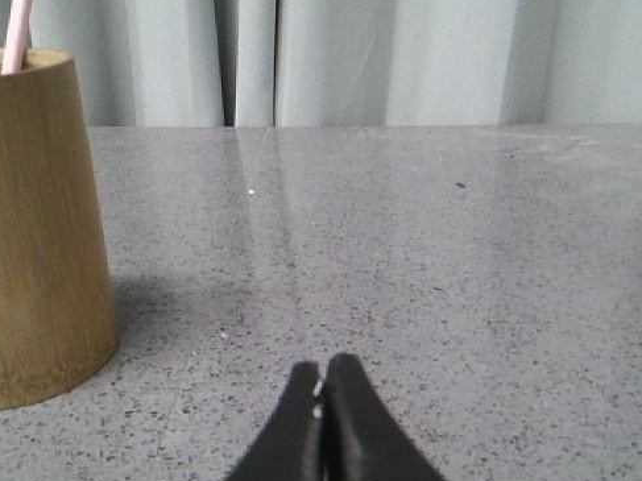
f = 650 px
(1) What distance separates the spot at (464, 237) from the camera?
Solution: 16.2 in
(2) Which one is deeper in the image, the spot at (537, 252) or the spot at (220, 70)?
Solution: the spot at (220, 70)
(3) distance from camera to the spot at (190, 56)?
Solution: 25.4 in
